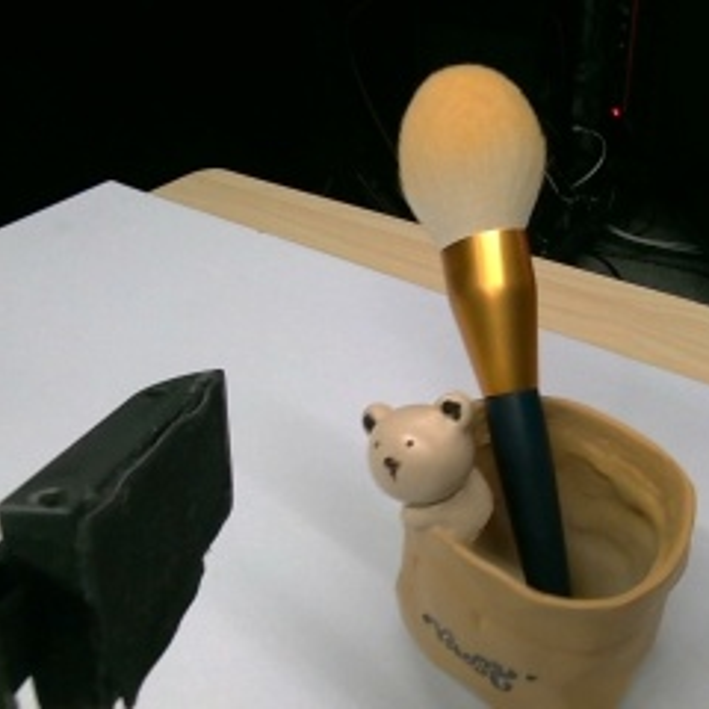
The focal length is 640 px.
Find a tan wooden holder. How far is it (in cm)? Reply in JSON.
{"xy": [542, 651], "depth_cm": 16.1}
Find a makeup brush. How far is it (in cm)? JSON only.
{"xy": [471, 140], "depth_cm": 17.8}
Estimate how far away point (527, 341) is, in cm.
18.4
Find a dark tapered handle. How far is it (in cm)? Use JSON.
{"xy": [515, 409], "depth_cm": 18.3}
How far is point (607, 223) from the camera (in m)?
1.69
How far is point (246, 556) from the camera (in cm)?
25.2
